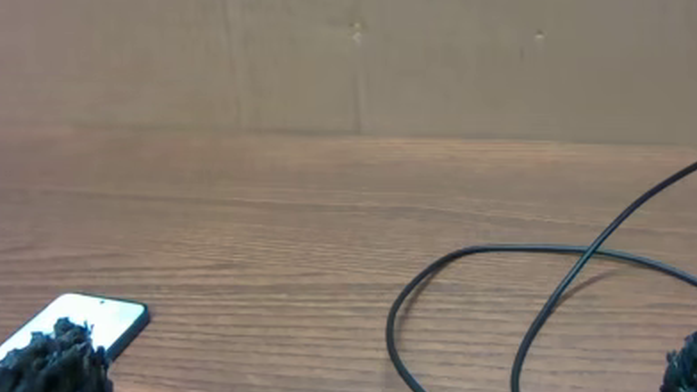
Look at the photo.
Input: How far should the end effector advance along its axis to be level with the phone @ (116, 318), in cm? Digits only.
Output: 22.4
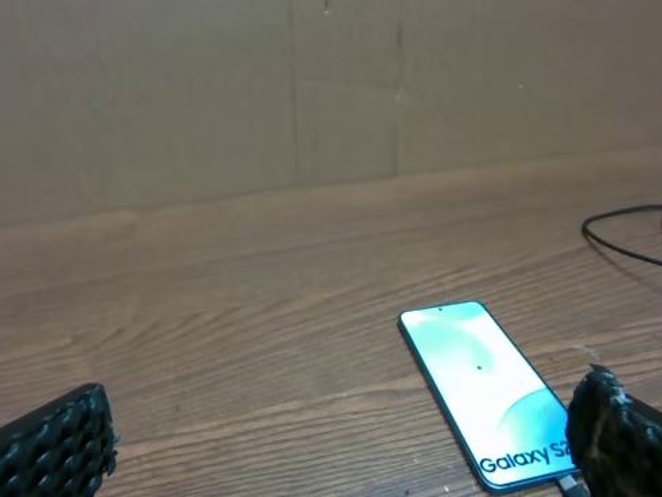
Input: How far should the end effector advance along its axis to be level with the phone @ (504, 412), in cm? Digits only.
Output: 14.2
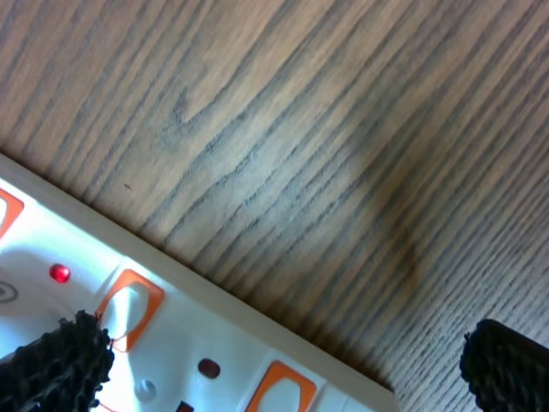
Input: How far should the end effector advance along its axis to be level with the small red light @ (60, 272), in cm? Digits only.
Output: 2.1
